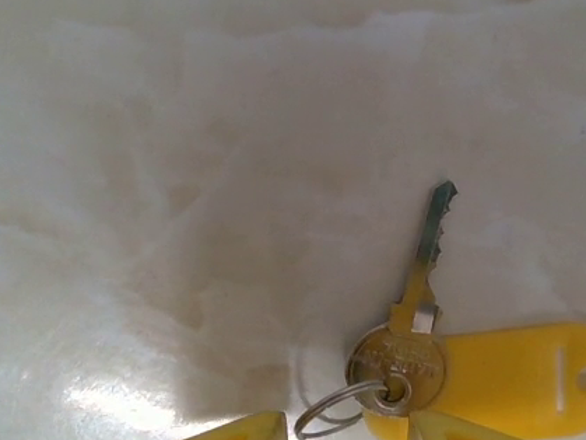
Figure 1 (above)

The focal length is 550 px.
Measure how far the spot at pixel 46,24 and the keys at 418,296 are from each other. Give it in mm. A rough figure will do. roughly 73 mm
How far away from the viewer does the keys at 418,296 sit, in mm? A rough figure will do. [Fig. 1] roughly 94 mm
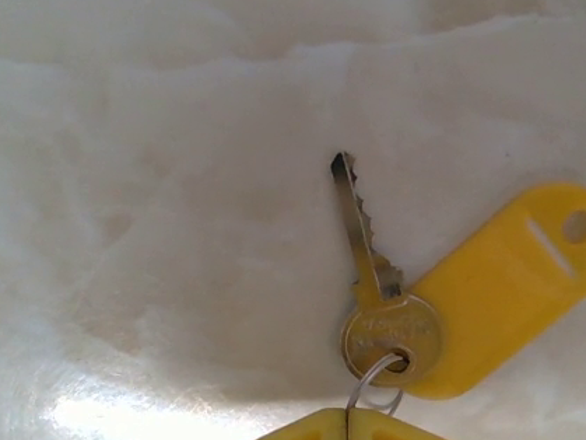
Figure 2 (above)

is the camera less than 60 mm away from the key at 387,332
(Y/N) N
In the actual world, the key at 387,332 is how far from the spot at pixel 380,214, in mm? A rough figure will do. roughly 21 mm
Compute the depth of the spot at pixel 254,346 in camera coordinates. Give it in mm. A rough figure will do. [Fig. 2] roughly 100 mm
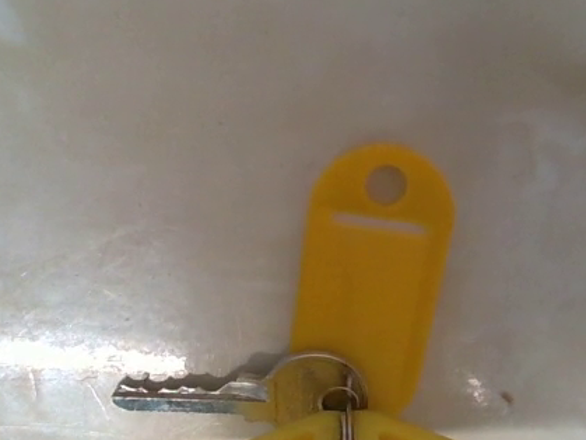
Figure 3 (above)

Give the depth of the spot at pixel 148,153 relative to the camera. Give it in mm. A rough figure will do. roughly 83 mm
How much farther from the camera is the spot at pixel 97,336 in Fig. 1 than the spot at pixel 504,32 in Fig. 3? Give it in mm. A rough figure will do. 23 mm
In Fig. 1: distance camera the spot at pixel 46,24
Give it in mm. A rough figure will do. roughly 86 mm
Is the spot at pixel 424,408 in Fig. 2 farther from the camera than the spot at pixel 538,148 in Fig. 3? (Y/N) Y
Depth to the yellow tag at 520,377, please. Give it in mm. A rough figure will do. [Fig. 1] roughly 97 mm
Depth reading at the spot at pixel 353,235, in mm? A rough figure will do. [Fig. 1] roughly 93 mm
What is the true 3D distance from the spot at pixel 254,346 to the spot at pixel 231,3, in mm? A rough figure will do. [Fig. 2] roughly 58 mm
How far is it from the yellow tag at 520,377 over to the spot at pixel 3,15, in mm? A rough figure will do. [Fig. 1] roughly 104 mm
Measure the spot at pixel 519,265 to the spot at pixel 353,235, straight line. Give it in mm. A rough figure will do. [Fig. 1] roughly 30 mm
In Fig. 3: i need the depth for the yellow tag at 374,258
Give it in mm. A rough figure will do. roughly 86 mm
